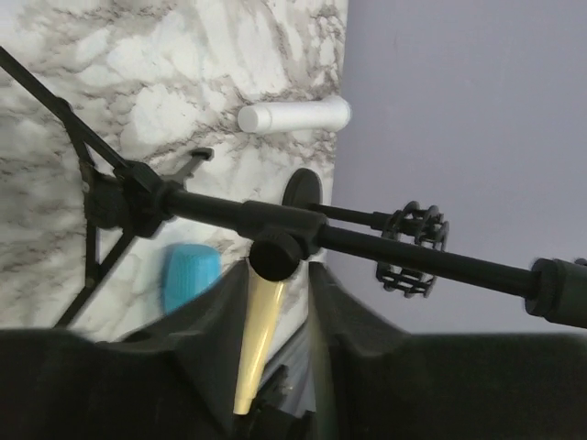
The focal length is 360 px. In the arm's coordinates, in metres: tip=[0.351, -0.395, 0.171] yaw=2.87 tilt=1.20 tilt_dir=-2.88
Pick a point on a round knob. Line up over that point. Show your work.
Round knob: pixel (274, 255)
Spot straight below the gripper: (135, 237)
Error right in the image ≈ -0.011 m (measured in the arm's xy plane; from this camera angle, the point appears right of the landing spot)
Error up in the image ≈ 0.013 m (measured in the arm's xy plane; from this camera angle, the point appears below the landing spot)
Image right, in the arm's axes = (cos(yaw), sin(yaw)) = (cos(2.87), sin(2.87)) = (-0.963, 0.268)
Image up, in the arm's axes = (-sin(yaw), cos(yaw)) = (-0.268, -0.963)
Move = error right * image right + error up * image up = -0.011 * (-0.963, 0.268) + 0.013 * (-0.268, -0.963) = (0.007, -0.015) m
Target = tip + move = (0.351, -0.395) + (0.007, -0.015) = (0.358, -0.410) m
Length of the move = sqrt(0.007^2 + (-0.015)^2) = 0.017 m
Already lined up (within 0.02 m)? 0.017 < 0.02, so yes
